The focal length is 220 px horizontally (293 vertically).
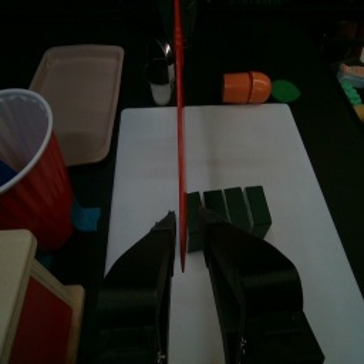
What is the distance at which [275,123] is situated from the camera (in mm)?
339

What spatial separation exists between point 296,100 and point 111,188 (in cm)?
31.8

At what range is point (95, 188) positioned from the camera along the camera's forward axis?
0.929 ft

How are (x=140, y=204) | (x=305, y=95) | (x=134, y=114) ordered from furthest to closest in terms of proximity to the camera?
(x=305, y=95)
(x=134, y=114)
(x=140, y=204)

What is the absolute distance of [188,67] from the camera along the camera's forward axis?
0.402m

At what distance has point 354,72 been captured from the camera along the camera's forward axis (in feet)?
2.039

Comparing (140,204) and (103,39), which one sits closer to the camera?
(140,204)

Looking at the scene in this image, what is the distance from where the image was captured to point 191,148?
0.311m

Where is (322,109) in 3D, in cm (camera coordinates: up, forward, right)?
(9.7, 36.1, 23.3)

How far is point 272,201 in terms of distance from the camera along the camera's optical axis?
276mm

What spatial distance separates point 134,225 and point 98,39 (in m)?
0.342

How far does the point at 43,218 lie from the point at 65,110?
0.635 ft

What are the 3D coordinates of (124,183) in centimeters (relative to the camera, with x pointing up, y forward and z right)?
(0.2, 28.2, -7.4)

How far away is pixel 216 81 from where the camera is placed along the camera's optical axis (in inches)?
15.14

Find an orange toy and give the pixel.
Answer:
[245,87]

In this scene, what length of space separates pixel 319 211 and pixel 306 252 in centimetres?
5.1

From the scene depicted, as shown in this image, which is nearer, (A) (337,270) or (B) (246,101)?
(A) (337,270)

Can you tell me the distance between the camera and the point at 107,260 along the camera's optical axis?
23.8 cm
